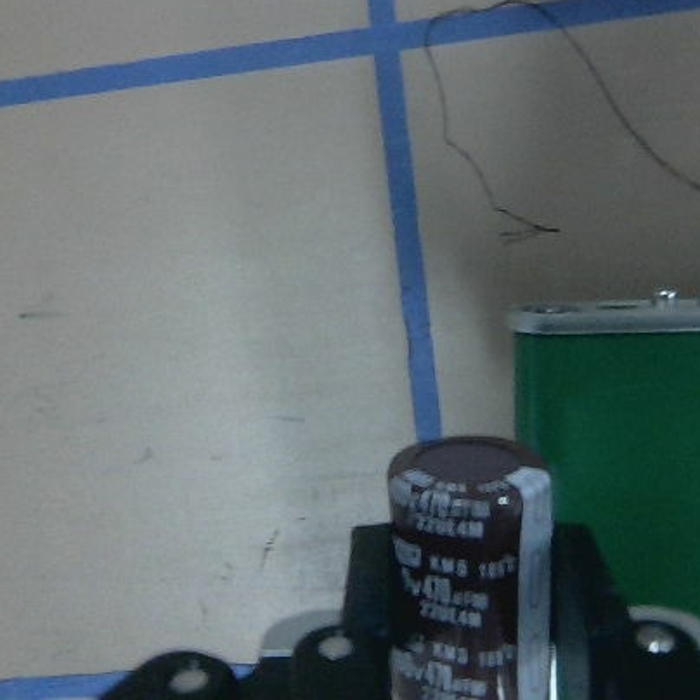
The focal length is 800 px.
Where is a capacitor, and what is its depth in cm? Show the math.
Pixel: (468, 496)
Edges: (394, 568), (550, 568)
Span in the image = 550 − 394 = 156 px
Actual span ≈ 2.9 cm
Distance = focal length × actual span ÷ span in the image = 800 × 2.9 ÷ 156 = 14.9 cm
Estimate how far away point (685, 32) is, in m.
0.29
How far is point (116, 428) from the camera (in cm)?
32.0
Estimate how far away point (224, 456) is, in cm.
31.8
